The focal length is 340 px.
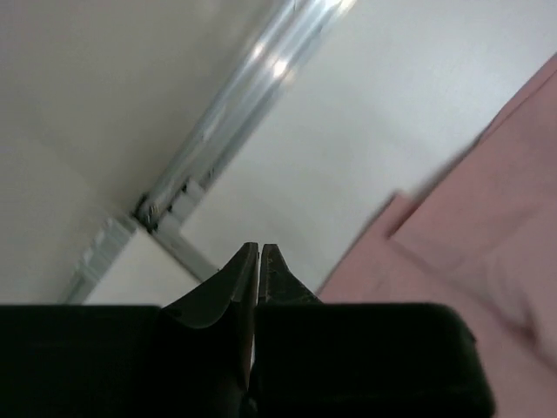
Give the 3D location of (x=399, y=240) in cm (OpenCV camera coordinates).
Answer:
(11.6, 2.6, 30.8)

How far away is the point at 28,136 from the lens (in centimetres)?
24.3

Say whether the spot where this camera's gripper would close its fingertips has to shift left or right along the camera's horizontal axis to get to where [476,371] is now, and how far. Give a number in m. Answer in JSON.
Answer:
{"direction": "right", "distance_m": 0.024}

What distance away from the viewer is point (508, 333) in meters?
0.298

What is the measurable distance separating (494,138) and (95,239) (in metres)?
0.407

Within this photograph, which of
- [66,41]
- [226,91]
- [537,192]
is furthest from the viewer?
[226,91]

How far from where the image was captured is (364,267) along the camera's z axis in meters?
0.321

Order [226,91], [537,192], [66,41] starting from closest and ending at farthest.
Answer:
[66,41] < [537,192] < [226,91]

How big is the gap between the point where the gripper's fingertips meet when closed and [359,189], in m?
0.184

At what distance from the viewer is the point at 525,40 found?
257mm

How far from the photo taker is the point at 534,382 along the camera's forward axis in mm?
299

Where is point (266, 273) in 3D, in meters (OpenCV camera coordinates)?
(-0.002, 0.019, 0.104)

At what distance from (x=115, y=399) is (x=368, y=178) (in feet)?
0.975

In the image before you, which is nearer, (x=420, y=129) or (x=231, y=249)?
(x=420, y=129)

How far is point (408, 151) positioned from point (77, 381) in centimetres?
30.3

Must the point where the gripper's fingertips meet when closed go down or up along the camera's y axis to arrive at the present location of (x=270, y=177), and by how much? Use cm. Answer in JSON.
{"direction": "up", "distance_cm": 5.0}

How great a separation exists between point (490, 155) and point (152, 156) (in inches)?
12.39

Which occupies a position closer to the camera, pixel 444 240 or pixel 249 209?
pixel 444 240

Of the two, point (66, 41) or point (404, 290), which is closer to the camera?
point (66, 41)

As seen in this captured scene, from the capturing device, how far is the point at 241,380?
0.084 m

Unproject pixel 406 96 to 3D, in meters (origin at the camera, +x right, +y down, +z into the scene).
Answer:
(0.113, -0.097, 0.285)

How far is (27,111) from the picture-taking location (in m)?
0.232

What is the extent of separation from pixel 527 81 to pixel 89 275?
18.58 inches

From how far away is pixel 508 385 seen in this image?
0.305m

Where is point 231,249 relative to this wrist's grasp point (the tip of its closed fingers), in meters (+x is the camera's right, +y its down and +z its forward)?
(-0.036, 0.021, 0.202)

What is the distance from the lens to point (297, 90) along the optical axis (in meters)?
0.307

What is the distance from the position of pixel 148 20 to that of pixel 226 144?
0.440 ft
